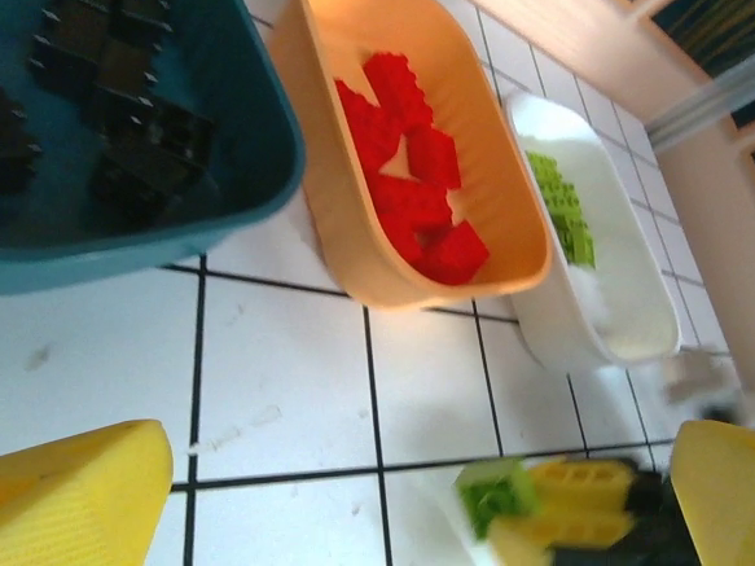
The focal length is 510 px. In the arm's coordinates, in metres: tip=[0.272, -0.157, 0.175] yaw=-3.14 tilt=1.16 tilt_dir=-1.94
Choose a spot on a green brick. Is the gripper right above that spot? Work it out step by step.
Green brick: at (494, 487)
Spot straight below the gripper: (147, 515)
Error right in the image ≈ 0.134 m
Error up in the image ≈ 0.017 m
Image right, in the arm's axes = (cos(yaw), sin(yaw)) = (cos(-3.14), sin(-3.14)) = (-1.000, -0.002)
Image up, in the arm's axes = (-sin(yaw), cos(yaw)) = (0.002, -1.000)
Move = error right × image right + error up × image up = 0.134 × (-1.000, -0.002) + 0.017 × (0.002, -1.000) = (-0.134, -0.017) m
Target = tip + move = (0.272, -0.157) + (-0.134, -0.017) = (0.138, -0.174) m
Length of the move = √((-0.134)² + (-0.017)²) = 0.135 m
Lined up (within 0.02 m)? 0.135 ≥ 0.02, so no
